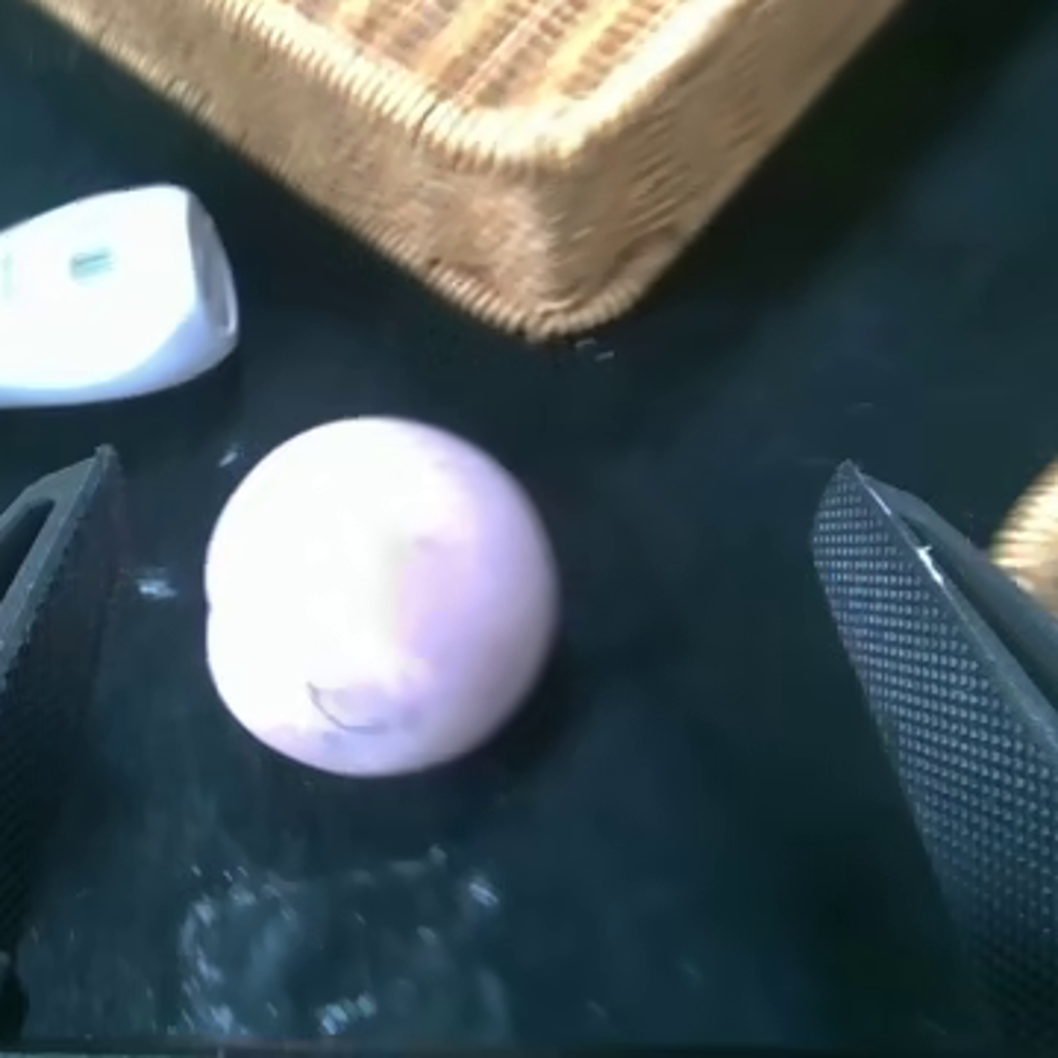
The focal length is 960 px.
(1) How wide is the bun from the gripper's point of view? (in mm) Number only.
Solution: 64
(2) The bun is how far from the camera? (in mm) Number only.
Solution: 156
